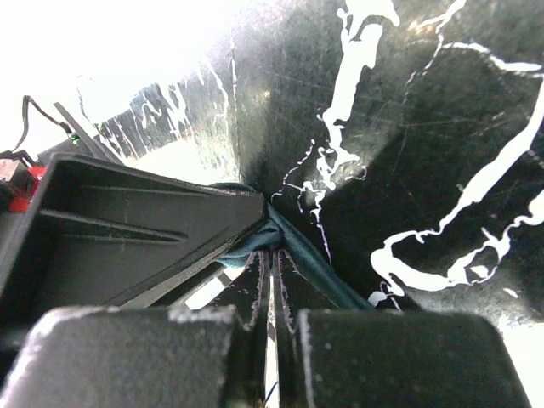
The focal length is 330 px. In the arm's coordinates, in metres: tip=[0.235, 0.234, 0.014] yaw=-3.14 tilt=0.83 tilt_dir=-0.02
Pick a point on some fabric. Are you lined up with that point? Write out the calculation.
Fabric: pixel (278, 233)
Going straight down, the gripper lands at: (284, 240)
Error right in the image ≈ 0.004 m
Error up in the image ≈ 0.017 m
Image right, in the arm's axes = (cos(yaw), sin(yaw)) = (cos(-3.14), sin(-3.14)) = (-1.000, -0.002)
Image up, in the arm's axes = (-sin(yaw), cos(yaw)) = (0.002, -1.000)
Move = error right × image right + error up × image up = 0.004 × (-1.000, -0.002) + 0.017 × (0.002, -1.000) = (-0.004, -0.017) m
Goal = tip + move = (0.235, 0.234) + (-0.004, -0.017) = (0.231, 0.217) m
Distance to move = √((-0.004)² + (-0.017)²) = 0.017 m
Lined up (within 0.02 m)? 0.017 < 0.02, so yes
